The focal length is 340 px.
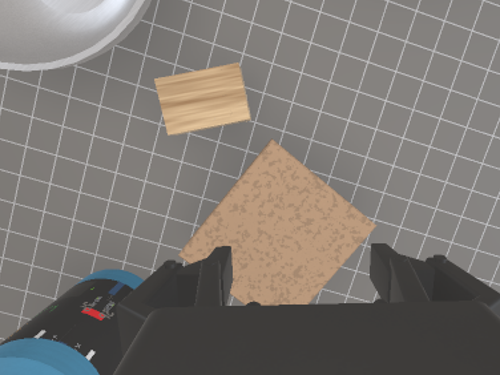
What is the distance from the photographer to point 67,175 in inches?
8.91

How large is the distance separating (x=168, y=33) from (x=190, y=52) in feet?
0.06

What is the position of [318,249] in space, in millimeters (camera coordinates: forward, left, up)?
(186, -38, -34)

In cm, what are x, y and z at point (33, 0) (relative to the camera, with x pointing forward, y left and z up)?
(20.7, 12.2, 10.7)

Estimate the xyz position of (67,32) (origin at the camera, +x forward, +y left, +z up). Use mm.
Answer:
(206, 104, 89)

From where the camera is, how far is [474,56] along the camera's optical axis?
0.656 feet

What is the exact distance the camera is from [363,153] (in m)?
0.21

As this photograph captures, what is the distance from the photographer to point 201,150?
0.22 m

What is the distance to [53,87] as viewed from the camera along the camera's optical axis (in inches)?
8.59

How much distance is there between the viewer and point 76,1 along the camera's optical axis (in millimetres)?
206

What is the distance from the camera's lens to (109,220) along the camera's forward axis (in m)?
0.23

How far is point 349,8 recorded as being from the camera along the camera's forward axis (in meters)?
0.20

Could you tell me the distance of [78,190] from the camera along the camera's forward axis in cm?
22.7
